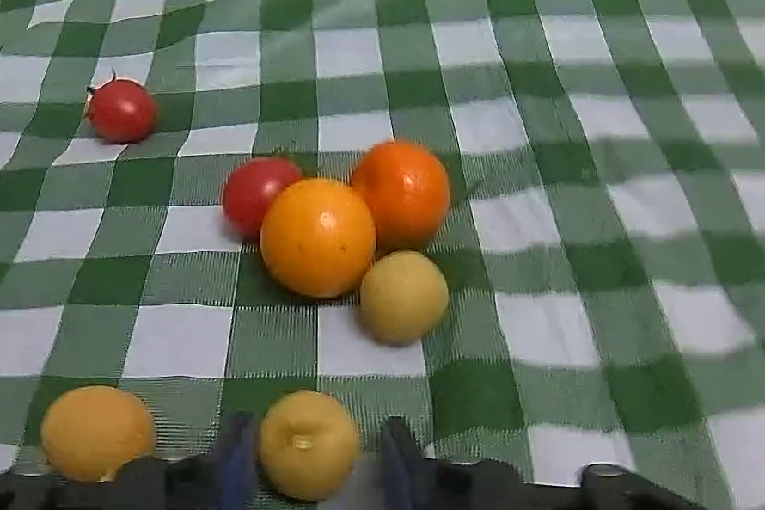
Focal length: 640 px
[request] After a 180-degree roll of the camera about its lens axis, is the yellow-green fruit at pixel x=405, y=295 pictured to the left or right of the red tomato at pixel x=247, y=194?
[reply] Left.
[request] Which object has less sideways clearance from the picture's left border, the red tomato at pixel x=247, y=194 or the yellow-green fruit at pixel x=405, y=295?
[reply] The red tomato.
